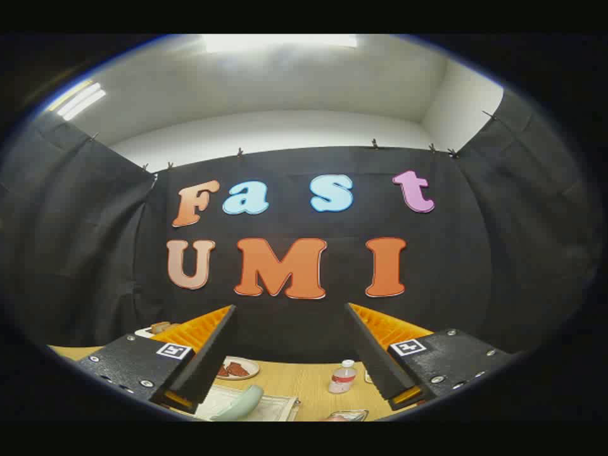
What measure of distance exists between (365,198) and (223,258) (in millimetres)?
657

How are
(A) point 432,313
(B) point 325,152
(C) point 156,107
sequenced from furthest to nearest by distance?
(C) point 156,107 > (B) point 325,152 > (A) point 432,313

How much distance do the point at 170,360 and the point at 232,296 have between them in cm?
78.9

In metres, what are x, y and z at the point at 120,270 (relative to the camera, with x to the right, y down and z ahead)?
(-0.917, 0.235, 0.716)

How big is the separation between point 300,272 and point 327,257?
0.118m

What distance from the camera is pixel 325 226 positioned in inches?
31.91

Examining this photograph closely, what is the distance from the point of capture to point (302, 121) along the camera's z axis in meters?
1.575

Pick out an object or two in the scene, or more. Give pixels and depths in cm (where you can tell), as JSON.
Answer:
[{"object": "wooden table", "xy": [310, 380], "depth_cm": 52.8}, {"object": "small plastic bottle", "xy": [343, 377], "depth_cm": 40.4}, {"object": "small dish", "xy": [239, 368], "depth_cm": 55.9}, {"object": "light mat", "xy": [266, 405]}]

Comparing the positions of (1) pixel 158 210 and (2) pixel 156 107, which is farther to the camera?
(2) pixel 156 107

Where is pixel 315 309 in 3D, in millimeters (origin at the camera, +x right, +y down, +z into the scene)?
(47, 344, 714)

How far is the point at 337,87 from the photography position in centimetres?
138.0

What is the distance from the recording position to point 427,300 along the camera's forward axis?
0.669 meters

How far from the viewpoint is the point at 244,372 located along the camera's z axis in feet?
1.765

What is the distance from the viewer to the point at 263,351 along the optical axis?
675 millimetres

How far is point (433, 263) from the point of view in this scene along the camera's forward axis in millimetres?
714

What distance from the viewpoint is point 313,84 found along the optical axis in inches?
53.72

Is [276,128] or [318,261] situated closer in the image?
[318,261]

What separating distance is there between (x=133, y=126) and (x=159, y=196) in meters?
1.646
